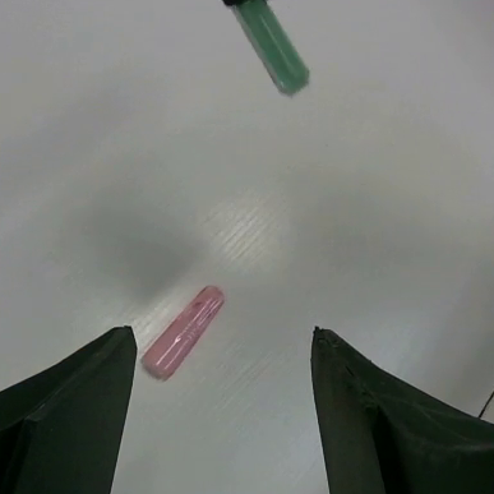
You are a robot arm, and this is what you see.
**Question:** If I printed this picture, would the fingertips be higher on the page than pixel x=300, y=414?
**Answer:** Yes.

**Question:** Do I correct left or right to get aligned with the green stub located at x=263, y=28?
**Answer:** Right, that's it.

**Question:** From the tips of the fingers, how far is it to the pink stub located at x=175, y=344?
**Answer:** Around 24.6 cm to the pink stub located at x=175, y=344.

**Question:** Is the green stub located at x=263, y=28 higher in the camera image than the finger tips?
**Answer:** Yes.

